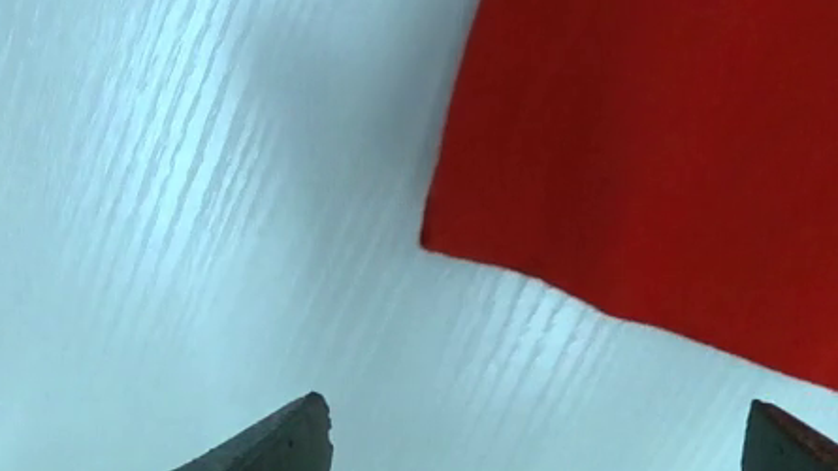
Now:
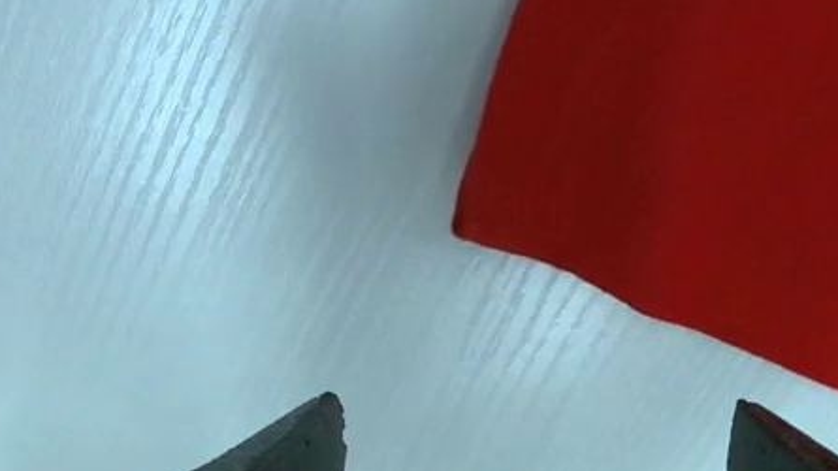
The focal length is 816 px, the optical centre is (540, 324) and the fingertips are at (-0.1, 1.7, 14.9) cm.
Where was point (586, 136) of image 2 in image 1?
[543, 149]
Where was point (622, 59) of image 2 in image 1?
[573, 74]
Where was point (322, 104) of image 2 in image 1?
[299, 126]
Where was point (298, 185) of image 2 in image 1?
[276, 207]
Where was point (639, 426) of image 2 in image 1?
[614, 424]
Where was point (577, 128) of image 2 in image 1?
[534, 141]
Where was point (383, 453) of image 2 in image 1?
[371, 456]
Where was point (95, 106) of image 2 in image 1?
[82, 143]
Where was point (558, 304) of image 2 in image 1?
[528, 309]
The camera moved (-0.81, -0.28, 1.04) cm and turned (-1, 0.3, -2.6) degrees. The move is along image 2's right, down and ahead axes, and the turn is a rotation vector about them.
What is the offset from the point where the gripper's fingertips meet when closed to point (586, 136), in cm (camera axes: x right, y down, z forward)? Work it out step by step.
Same point in image 1: (543, 149)
Lens distortion: small
With the camera's turn undone = (543, 149) rotated by (1, -0.3, 2.6) degrees = (547, 134)
Parallax in x = 547 - 586 = -39 px
Pixels from centre = 547 - 540 = 7 px
Depth = (focal length × move right - pixels from centre × move ahead) / parallax = (816 × (-0.81) - 7 × 1.04) / (-39) = (-660.96 - 7.28) / (-39) = -668.24 / (-39) = 17.1 cm
Right of the camera = (x - centre x) × depth / focal length = (586 - 540) × 17.1 / 816 = 1.0 cm
Down from the camera = (y - centre y) × depth / focal length = (136 - 324) × 17.1 / 816 = -3.9 cm
Offset = (right, down, depth) - fingertips = (1.0, -3.9, 17.1) - (-0.1, 1.7, 14.9) = (1.1, -5.6, 2.2) cm
If I closed now, would that point be between the fingertips? no
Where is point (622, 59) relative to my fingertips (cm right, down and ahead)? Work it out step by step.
Same point in image 1: (573, 74)
Lens distortion: small
With the camera's turn undone = (573, 74) rotated by (1, -0.3, 2.6) degrees = (581, 60)
Parallax in x = 581 - 622 = -41 px
Pixels from centre = 581 - 540 = 41 px
Depth = (focal length × move right - pixels from centre × move ahead) / parallax = (816 × (-0.81) - 41 × 1.04) / (-41) = (-660.96 - 42.64) / (-41) = -703.6 / (-41) = 17.2 cm
Right of the camera = (x - centre x) × depth / focal length = (622 - 540) × 17.2 / 816 = 1.7 cm
Down from the camera = (y - centre y) × depth / focal length = (59 - 324) × 17.2 / 816 = -5.6 cm
Offset = (right, down, depth) - fingertips = (1.7, -5.6, 17.2) - (-0.1, 1.7, 14.9) = (1.8, -7.3, 2.3) cm
If I closed now, would that point be between the fingertips? no
